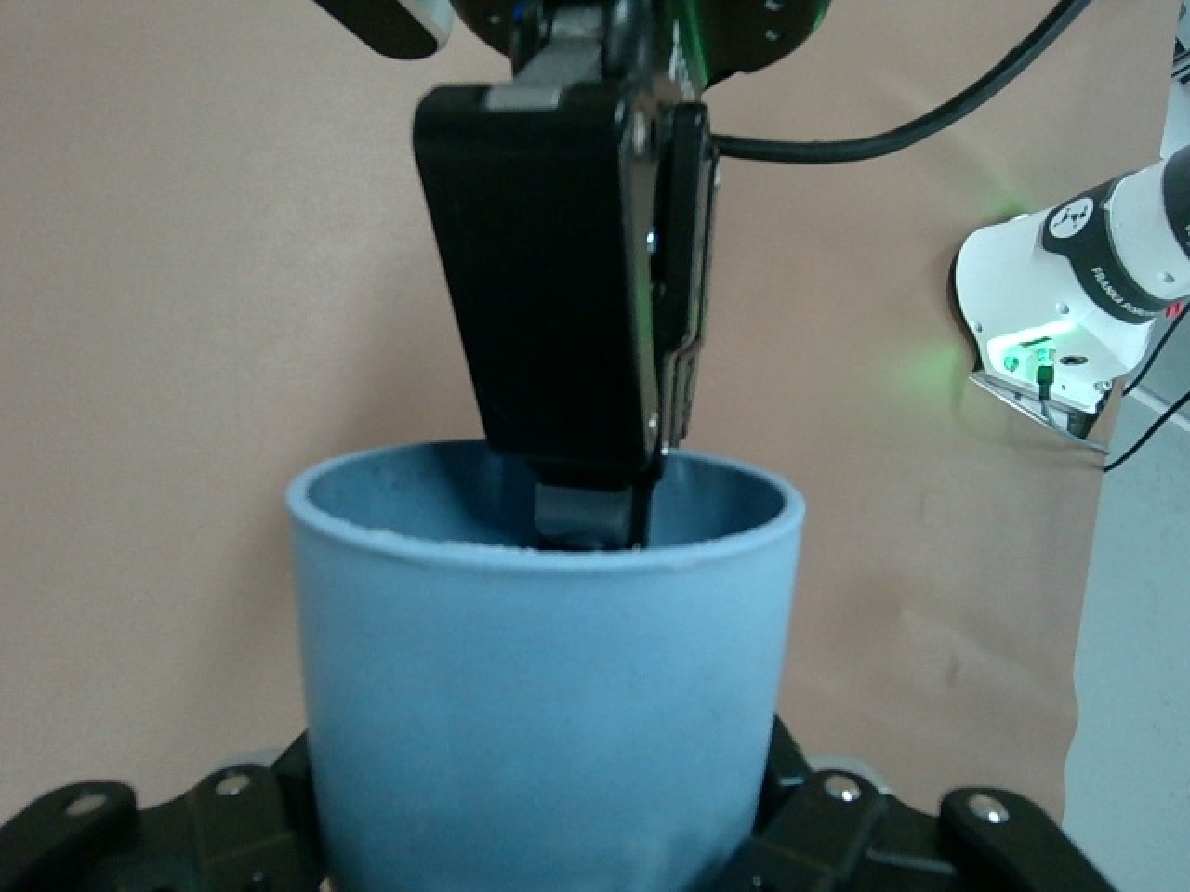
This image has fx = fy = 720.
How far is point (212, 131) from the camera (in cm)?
47.0
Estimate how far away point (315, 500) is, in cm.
11.4
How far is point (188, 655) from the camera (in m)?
0.422
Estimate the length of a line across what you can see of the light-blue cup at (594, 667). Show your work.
Real span ≈ 7.2 cm
Endpoints: (304, 667), (781, 667)
Apparent span = 781 − 304 = 477 px
